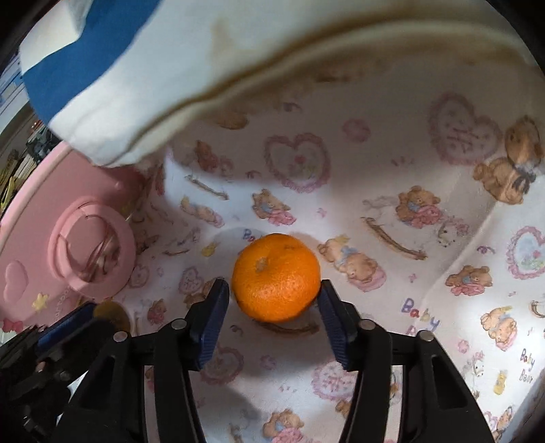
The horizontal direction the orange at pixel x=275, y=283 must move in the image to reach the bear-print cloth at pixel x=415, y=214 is right.
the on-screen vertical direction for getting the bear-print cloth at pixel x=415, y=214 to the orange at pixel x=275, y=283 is down
